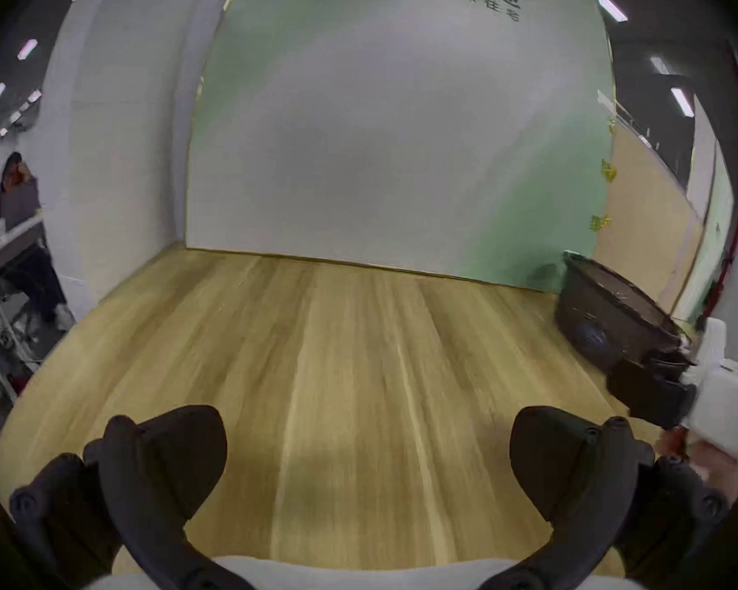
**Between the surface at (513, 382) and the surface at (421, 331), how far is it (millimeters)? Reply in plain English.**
Straight-line distance, the surface at (421, 331) to the surface at (513, 382): 167 millimeters.

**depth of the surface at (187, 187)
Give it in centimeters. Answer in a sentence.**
Relative to the camera, the surface at (187, 187) sits at a depth of 43.2 centimeters.

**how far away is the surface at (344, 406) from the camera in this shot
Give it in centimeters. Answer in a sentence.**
The z-distance from the camera to the surface at (344, 406) is 25.8 centimeters.

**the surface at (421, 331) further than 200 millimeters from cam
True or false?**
true

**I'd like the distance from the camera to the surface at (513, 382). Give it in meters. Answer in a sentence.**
The estimated depth of the surface at (513, 382) from the camera is 0.326 meters.

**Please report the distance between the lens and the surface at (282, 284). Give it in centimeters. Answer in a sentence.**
The surface at (282, 284) lies at roughly 44.2 centimeters from the camera.

